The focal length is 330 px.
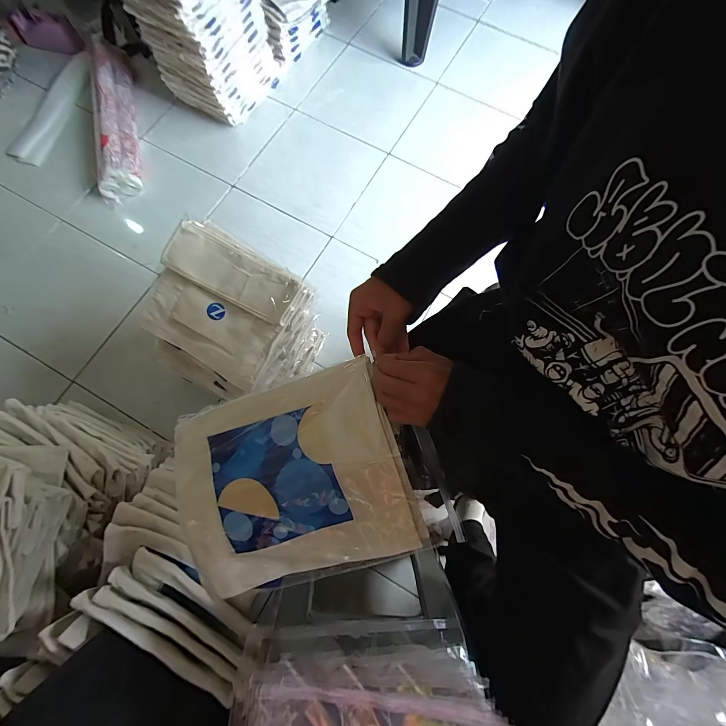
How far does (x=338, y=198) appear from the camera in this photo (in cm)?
115.4

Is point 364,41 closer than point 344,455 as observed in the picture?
No

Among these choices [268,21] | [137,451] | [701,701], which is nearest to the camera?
[701,701]

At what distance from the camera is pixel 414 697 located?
0.38 metres

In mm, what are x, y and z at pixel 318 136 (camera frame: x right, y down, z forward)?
(-164, -839, 1218)

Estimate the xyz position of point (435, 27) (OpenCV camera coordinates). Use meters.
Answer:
(0.270, -1.259, 1.234)

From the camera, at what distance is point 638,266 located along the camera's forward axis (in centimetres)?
20.1

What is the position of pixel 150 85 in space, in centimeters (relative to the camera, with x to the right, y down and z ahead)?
(-85.0, -111.4, 131.9)

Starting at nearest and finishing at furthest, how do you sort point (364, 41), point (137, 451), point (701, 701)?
point (701, 701)
point (137, 451)
point (364, 41)

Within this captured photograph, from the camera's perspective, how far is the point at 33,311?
0.98 m

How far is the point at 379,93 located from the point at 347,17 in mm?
369

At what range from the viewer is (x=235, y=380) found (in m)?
0.68

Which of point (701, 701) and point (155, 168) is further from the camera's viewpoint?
point (155, 168)

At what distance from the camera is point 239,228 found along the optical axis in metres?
1.07

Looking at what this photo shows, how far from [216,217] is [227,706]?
46.25 inches

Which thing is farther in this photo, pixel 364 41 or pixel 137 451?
pixel 364 41

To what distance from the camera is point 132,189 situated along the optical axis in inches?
43.31

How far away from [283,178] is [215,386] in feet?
2.70

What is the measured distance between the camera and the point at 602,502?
0.29 m

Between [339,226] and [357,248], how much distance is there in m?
0.10

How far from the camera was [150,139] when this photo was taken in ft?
3.87

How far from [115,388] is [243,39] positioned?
117.6cm

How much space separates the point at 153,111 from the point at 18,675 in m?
1.58
